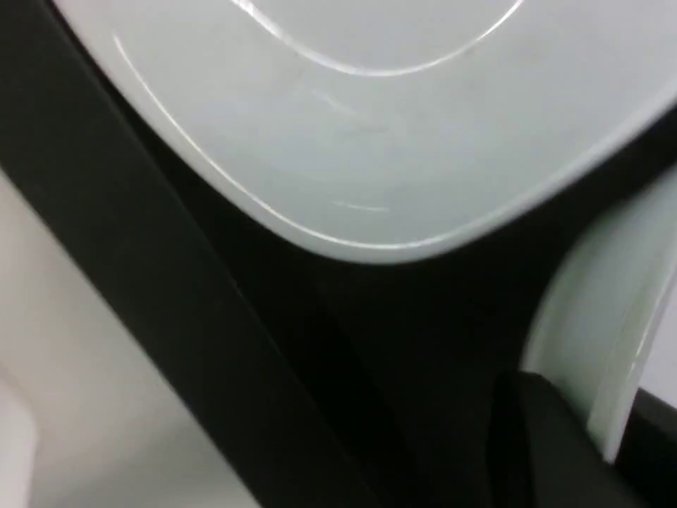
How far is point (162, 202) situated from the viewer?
0.417 feet

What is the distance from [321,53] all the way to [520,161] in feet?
0.160

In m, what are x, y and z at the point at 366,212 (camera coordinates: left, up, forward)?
(-0.006, 0.009, 0.139)

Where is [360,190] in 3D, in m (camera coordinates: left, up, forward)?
(-0.005, 0.014, 0.139)

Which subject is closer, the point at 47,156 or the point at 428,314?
the point at 47,156

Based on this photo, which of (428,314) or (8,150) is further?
(428,314)

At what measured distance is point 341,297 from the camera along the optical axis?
151 millimetres

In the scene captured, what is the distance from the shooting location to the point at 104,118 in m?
0.119

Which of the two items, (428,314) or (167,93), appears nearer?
(167,93)

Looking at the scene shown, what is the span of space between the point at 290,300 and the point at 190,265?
1.03 inches

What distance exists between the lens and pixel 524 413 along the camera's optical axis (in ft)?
0.332

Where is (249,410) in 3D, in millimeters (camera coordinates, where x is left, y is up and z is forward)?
(21, -36, 147)

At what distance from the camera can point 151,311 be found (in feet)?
0.442

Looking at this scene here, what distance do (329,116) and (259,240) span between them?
0.102ft

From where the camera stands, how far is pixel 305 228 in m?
0.137

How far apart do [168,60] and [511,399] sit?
0.294 ft

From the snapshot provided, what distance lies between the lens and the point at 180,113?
5.03 inches

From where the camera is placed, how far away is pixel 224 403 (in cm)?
14.5

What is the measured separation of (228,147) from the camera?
0.132 m

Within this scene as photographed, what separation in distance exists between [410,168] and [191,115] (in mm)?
48
